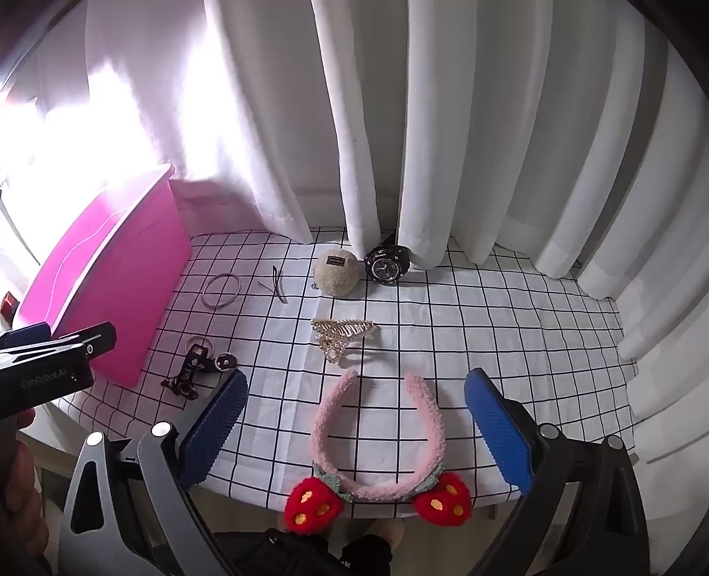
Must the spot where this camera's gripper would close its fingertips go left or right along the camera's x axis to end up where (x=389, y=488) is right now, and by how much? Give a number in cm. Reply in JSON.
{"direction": "right", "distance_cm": 3.2}

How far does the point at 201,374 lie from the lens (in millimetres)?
325

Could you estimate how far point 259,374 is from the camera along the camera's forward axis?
328 millimetres

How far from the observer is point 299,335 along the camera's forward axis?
36.3 centimetres

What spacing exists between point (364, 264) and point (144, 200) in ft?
1.182

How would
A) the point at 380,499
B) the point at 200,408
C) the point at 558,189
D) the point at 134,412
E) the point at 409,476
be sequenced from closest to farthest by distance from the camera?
the point at 200,408, the point at 380,499, the point at 409,476, the point at 134,412, the point at 558,189

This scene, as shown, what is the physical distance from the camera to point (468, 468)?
0.838ft

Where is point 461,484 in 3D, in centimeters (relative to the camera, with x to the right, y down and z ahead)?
(10.8, 18.9, 22.2)

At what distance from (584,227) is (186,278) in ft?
2.317

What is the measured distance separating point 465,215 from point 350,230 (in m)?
0.192

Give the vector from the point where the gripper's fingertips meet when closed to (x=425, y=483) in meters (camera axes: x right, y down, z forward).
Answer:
(0.067, 0.143, 0.091)

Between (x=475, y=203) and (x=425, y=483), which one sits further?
(x=475, y=203)

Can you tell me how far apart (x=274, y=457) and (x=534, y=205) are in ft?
1.735

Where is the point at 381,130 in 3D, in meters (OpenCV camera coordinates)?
(0.036, -0.254, 0.347)

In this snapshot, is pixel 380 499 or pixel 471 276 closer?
pixel 380 499

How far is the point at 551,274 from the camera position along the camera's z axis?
0.408 m

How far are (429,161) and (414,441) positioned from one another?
0.326 m

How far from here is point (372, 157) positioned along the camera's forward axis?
15.19 inches

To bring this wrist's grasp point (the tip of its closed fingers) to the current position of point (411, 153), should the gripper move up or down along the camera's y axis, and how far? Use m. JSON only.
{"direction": "up", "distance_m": 0.211}

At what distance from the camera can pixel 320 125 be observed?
1.078 feet

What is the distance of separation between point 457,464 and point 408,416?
8.6 centimetres

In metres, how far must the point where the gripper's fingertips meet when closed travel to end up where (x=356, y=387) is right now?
0.204

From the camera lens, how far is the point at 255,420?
0.960 feet

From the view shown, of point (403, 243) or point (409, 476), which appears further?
point (403, 243)

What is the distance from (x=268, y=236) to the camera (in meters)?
0.486

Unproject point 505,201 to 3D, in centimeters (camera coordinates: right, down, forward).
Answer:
(21.8, -14.7, 33.8)

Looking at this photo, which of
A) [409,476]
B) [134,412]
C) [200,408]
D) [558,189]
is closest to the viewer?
[200,408]
